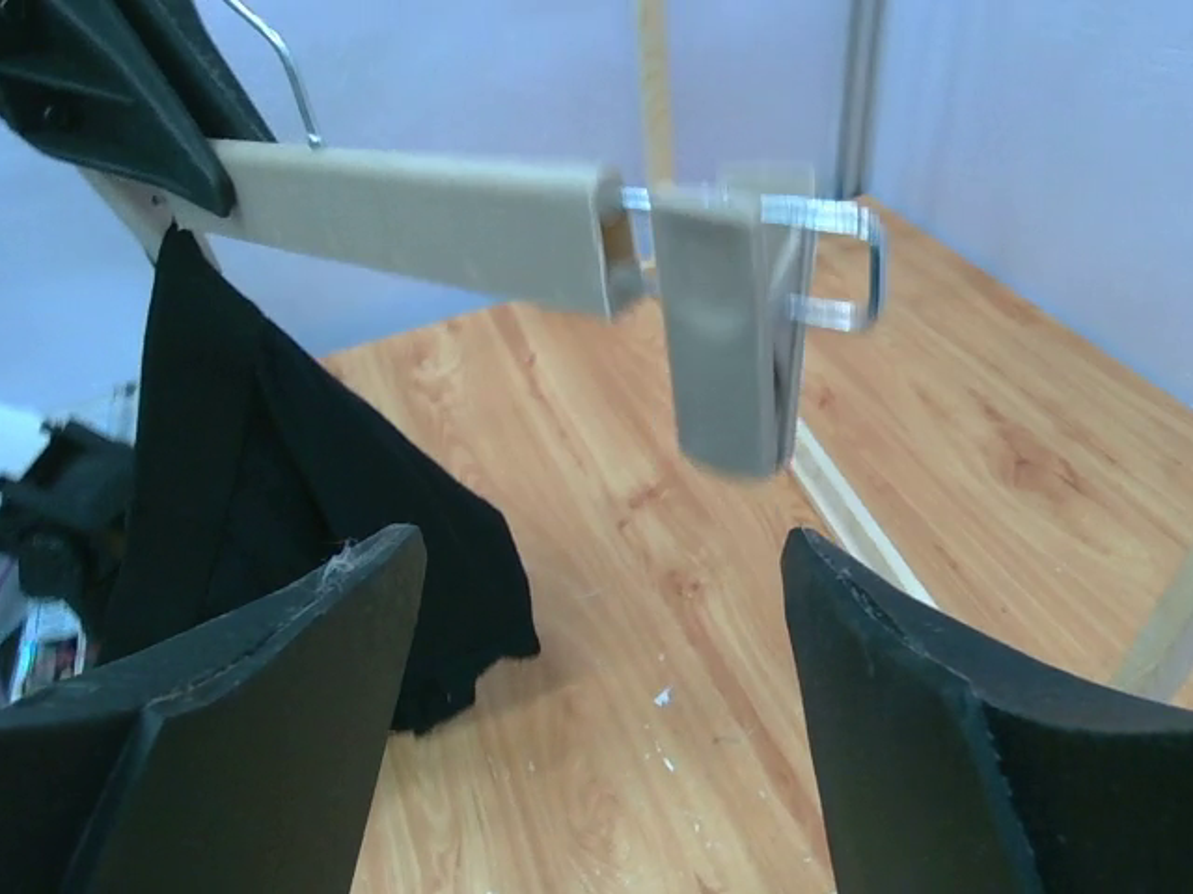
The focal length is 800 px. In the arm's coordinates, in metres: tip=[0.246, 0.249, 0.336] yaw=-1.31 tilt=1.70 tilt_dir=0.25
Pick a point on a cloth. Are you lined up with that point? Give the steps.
Cloth: at (282, 470)
Where the gripper would land if lowered straight down: below the picture
Gap right in the picture ≈ -0.151 m
Gap up in the picture ≈ 0.144 m
Picture right, in the arm's axes = (cos(yaw), sin(yaw)) = (cos(-1.31), sin(-1.31)) = (0.258, -0.966)
Picture up, in the arm's axes = (-sin(yaw), cos(yaw)) = (0.966, 0.258)
Move = gap right · picture right + gap up · picture up = -0.151 · (0.258, -0.966) + 0.144 · (0.966, 0.258) = (0.100, 0.183) m
Goal = tip + move = (0.246, 0.249) + (0.100, 0.183) = (0.346, 0.432) m
Length of the move = √(0.100² + 0.183²) = 0.209 m
Lined up (within 0.02 m)? 0.209 ≥ 0.02, so no
